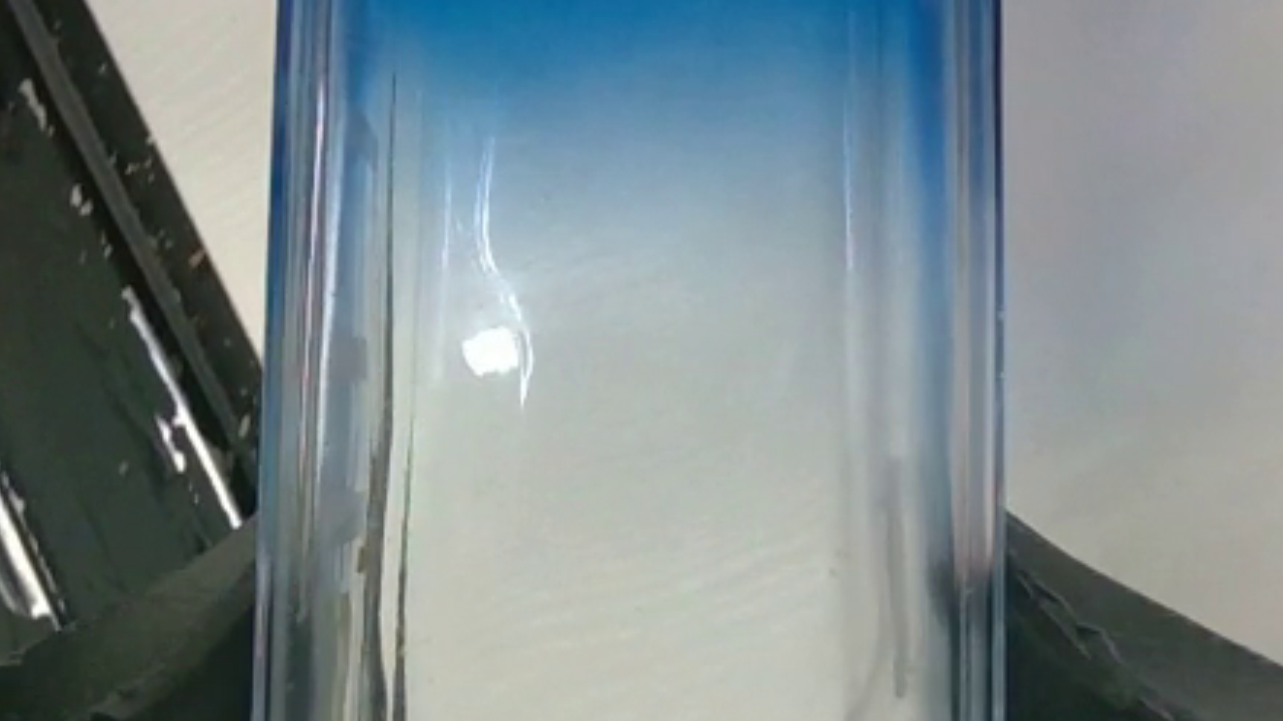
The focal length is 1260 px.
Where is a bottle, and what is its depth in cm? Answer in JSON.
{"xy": [626, 702], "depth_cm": 9.1}
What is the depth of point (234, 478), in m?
0.330
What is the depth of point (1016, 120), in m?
0.284
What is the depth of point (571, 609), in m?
0.092
